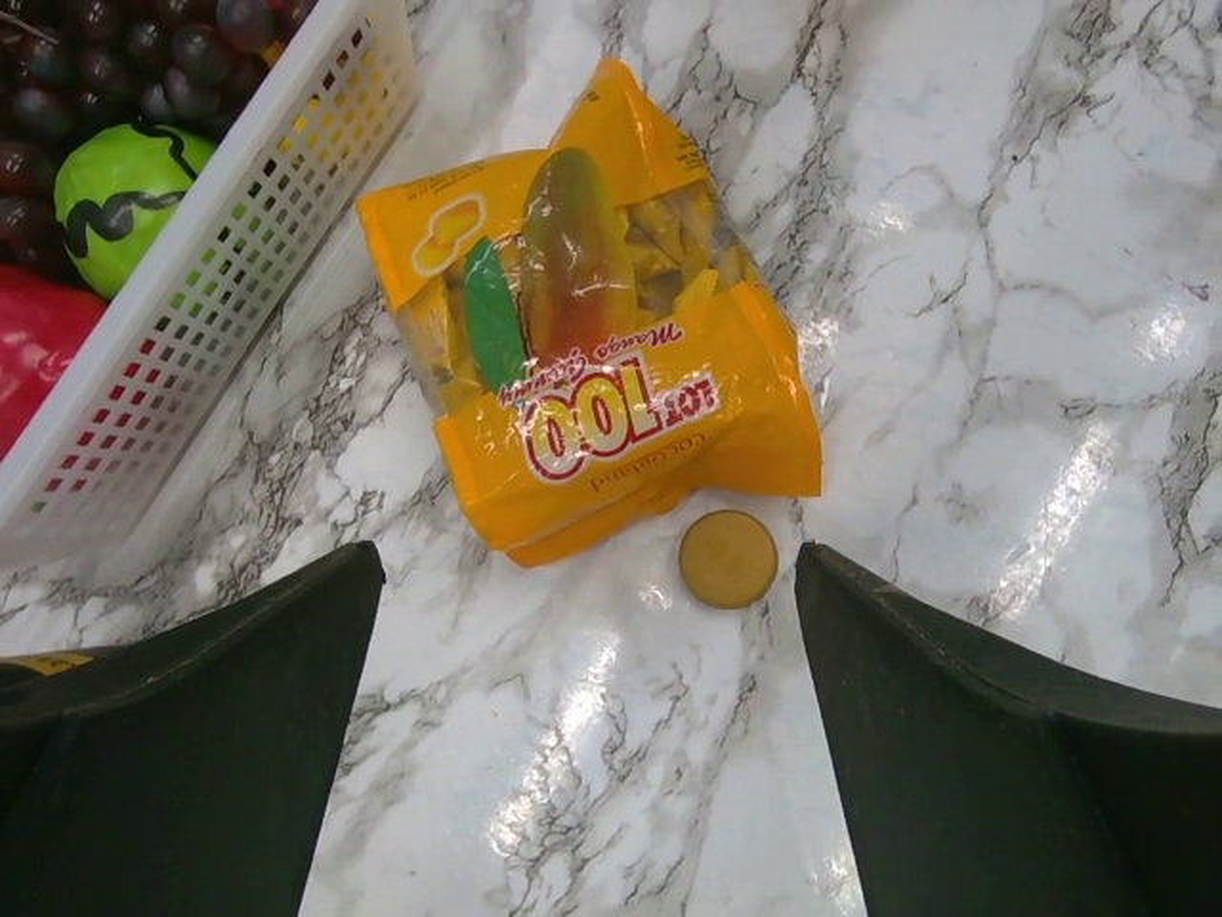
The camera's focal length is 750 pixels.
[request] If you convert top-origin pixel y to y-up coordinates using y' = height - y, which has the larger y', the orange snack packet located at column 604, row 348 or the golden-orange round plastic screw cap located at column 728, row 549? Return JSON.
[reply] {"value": "the orange snack packet"}
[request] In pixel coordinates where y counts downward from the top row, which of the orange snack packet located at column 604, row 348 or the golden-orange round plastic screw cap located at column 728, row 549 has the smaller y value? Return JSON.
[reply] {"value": "the orange snack packet"}
